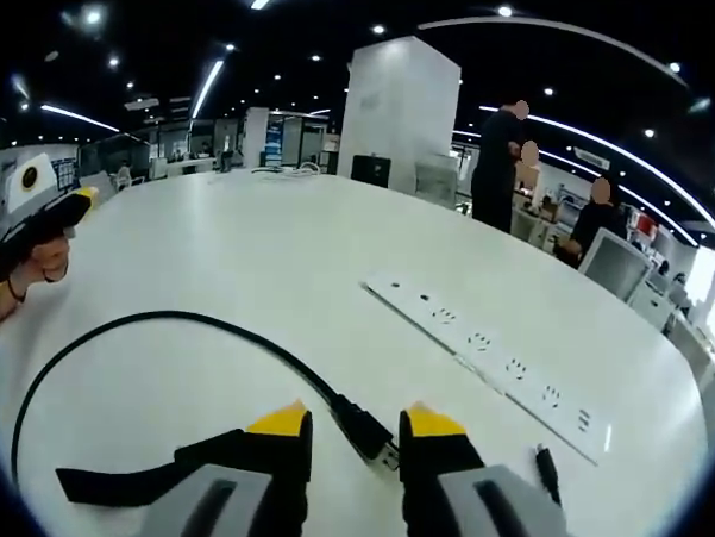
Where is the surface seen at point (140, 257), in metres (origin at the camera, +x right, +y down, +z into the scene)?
(-0.299, -0.023, 0.251)

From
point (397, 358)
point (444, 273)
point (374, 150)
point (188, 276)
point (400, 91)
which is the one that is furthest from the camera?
point (374, 150)

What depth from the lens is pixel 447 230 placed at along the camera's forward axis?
20.91 inches

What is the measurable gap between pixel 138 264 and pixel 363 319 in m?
0.296

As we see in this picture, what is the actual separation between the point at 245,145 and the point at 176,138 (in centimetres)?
202.6

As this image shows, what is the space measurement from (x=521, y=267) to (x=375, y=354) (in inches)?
15.02

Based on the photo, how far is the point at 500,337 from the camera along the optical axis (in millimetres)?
204

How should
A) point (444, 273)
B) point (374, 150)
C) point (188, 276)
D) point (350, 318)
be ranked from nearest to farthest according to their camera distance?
point (350, 318), point (188, 276), point (444, 273), point (374, 150)

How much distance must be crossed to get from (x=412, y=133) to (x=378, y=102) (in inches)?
21.33

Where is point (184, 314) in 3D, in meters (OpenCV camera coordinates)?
(-0.145, 0.036, 0.172)

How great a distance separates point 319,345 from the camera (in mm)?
173

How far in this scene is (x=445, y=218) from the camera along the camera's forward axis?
645 mm

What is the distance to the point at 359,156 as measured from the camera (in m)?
2.517

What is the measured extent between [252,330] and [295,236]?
0.215m

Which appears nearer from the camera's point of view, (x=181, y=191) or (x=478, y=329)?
(x=478, y=329)

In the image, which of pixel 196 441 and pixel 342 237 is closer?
pixel 196 441

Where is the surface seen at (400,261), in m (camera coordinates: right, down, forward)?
(0.057, -0.010, 0.329)

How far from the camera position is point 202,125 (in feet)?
15.590

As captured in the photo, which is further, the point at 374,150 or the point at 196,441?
the point at 374,150

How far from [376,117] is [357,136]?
367mm

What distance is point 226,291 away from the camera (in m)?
0.217

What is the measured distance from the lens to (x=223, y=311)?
0.622ft

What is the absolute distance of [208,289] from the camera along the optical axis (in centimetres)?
21.4
